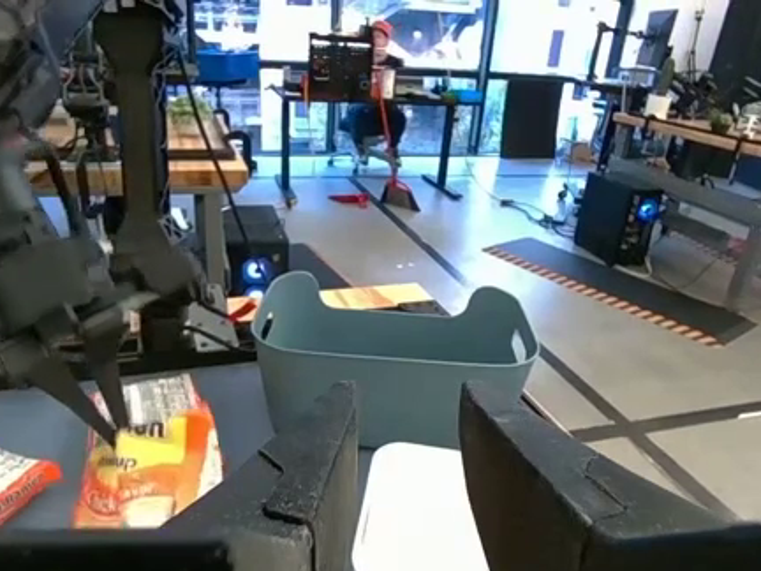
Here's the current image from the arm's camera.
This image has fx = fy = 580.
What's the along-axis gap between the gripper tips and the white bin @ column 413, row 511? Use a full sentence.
In the gripper's forward direction, the gap from the tips to the white bin @ column 413, row 511 measures 235 millimetres.
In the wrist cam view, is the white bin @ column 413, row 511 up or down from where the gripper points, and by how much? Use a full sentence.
In the gripper's frame, the white bin @ column 413, row 511 sits relative to its pointing line, up or down, at 217 millimetres down.
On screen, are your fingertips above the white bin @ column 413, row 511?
Yes.
